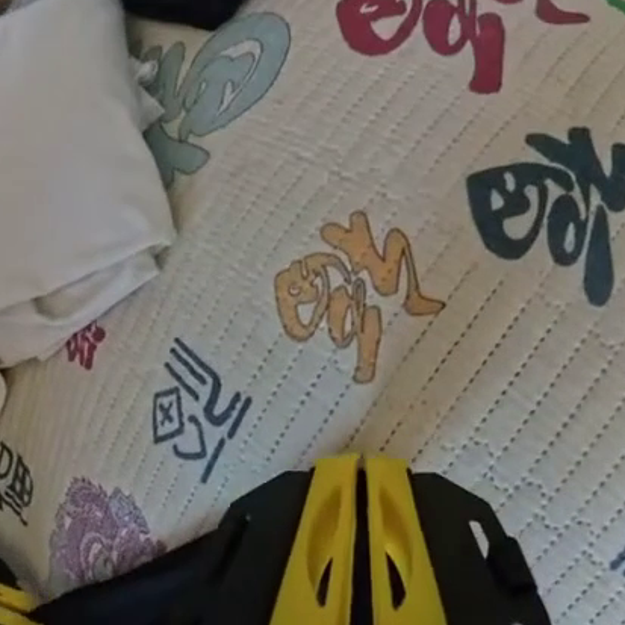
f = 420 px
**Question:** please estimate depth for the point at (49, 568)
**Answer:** 26.1 cm, roughly.

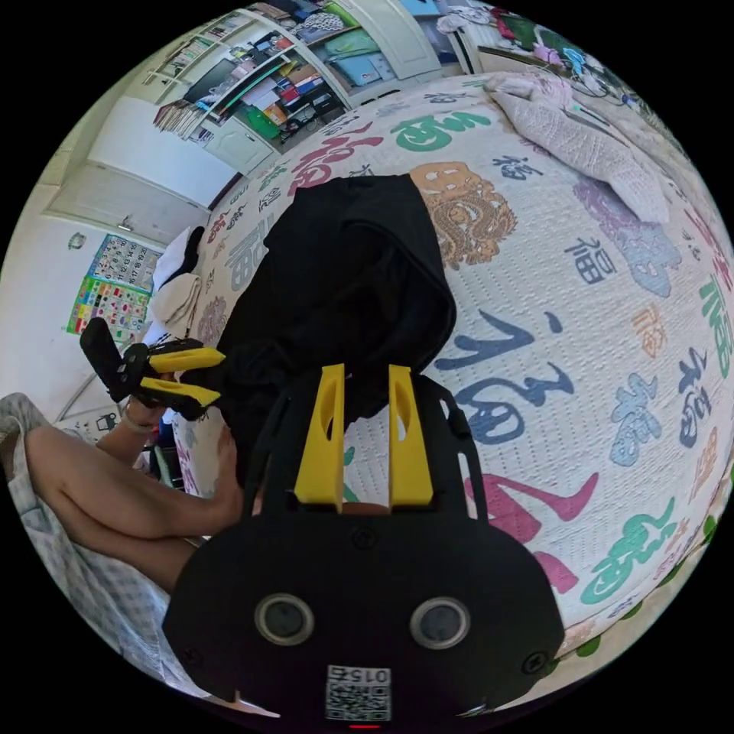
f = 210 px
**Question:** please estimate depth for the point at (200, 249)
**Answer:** 53.3 cm, roughly.

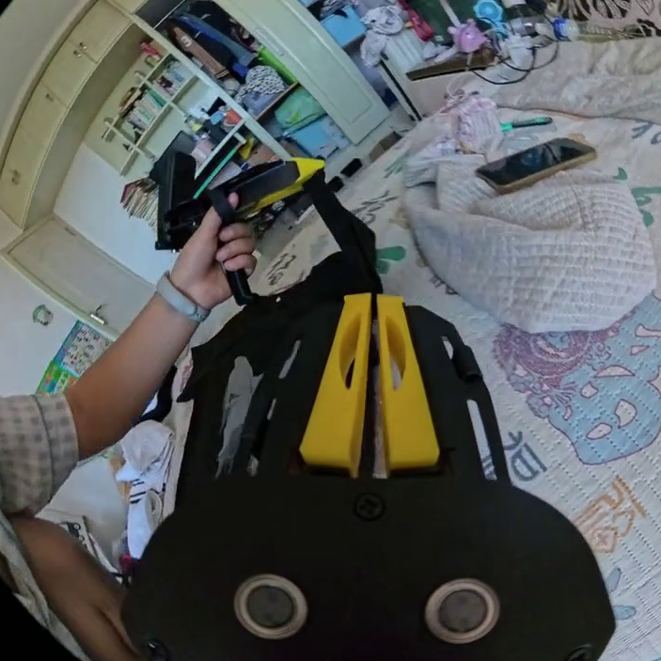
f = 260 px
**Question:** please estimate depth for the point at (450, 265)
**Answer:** 27.0 cm, roughly.

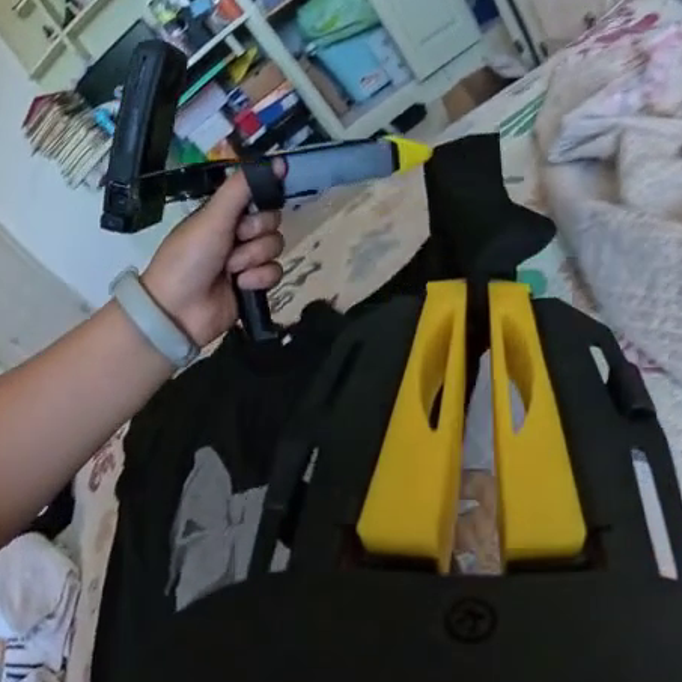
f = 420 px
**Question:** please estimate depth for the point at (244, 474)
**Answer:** 41.8 cm, roughly.

